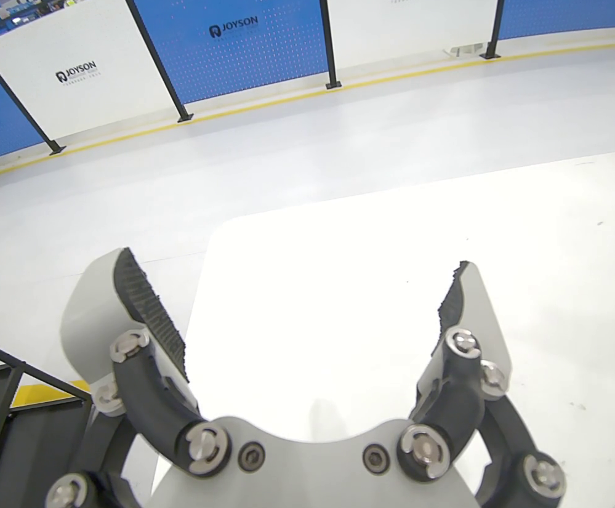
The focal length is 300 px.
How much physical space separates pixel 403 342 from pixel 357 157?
1.739 m

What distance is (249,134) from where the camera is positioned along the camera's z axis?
2404 mm

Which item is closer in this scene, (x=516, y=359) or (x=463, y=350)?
(x=463, y=350)

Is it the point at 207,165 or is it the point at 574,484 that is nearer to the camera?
the point at 574,484

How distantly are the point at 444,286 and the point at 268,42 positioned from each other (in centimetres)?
276.5

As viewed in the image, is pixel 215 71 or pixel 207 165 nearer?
pixel 207 165

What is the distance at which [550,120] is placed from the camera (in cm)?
175.9

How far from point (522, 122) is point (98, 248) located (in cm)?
276.2

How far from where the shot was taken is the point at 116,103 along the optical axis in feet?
8.820

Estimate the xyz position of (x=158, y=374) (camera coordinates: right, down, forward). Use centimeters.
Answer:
(-4.1, 3.4, 8.1)

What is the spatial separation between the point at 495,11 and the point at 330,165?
1.960 metres

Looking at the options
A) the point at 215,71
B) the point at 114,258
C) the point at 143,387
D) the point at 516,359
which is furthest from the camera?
the point at 215,71

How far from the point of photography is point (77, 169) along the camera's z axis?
260.6 cm

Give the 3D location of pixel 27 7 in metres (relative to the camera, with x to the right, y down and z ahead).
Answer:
(-2.259, -1.987, 2.116)

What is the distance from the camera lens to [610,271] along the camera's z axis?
326 mm

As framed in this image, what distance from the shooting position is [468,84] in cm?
226.1

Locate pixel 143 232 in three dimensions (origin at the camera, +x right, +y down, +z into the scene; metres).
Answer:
(-1.000, -0.132, 1.787)

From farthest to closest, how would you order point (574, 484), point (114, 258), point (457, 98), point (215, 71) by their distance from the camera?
point (215, 71) → point (457, 98) → point (574, 484) → point (114, 258)

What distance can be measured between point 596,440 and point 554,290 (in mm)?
159

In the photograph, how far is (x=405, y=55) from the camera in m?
2.445

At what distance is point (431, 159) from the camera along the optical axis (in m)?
1.730

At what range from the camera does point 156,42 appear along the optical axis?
7.813 ft

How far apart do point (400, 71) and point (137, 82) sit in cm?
239.4
